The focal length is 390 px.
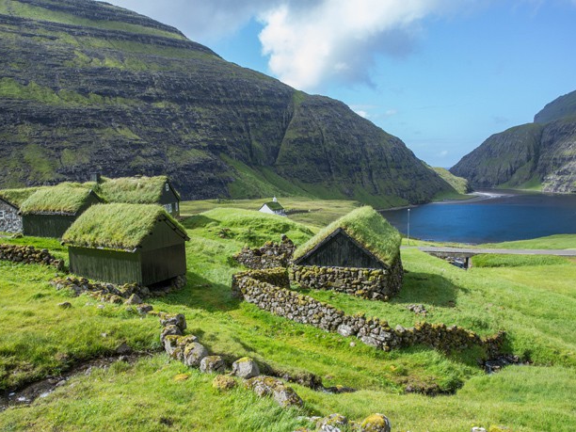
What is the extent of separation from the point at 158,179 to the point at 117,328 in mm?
51565

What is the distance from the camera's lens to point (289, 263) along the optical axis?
89.4 feet

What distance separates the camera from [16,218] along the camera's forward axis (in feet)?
145

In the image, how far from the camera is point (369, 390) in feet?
42.7

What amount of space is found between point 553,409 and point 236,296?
1542cm

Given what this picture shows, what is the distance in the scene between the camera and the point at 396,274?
2766 centimetres

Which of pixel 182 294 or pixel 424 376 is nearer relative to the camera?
pixel 424 376

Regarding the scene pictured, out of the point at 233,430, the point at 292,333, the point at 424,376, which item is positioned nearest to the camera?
the point at 233,430

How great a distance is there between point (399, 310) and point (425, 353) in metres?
6.29

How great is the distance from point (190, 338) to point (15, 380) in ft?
14.7

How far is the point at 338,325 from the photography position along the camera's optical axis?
59.0 ft

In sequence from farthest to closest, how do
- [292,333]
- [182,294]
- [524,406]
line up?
1. [182,294]
2. [292,333]
3. [524,406]

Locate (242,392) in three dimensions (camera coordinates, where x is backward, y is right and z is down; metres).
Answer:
(-9.39, -1.10, 4.27)

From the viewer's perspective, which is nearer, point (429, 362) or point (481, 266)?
point (429, 362)

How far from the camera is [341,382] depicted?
1327 centimetres

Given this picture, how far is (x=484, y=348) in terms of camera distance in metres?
18.5

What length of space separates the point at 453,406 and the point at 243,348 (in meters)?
6.78

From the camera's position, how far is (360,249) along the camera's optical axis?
988 inches

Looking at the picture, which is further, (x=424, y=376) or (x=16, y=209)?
(x=16, y=209)

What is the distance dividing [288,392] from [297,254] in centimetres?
1755

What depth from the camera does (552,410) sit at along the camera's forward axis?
11.5 metres

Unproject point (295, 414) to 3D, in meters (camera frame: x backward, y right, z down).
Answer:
(-8.51, 0.16, 4.37)

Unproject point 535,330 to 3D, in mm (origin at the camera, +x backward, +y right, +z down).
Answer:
(-22138, 14208, 6618)
